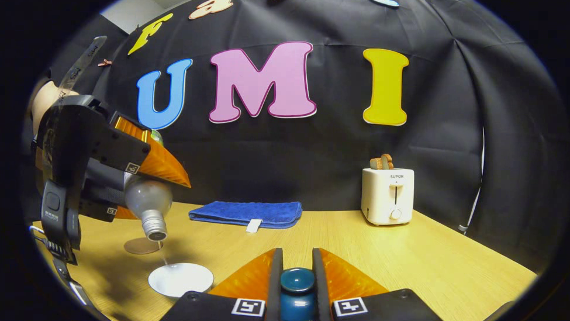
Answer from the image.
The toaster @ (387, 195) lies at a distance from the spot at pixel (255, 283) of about 0.449 meters.
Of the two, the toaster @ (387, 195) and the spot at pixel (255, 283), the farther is the toaster @ (387, 195).
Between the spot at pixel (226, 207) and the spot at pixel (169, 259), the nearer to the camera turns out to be the spot at pixel (169, 259).
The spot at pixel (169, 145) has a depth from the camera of 0.712 meters.
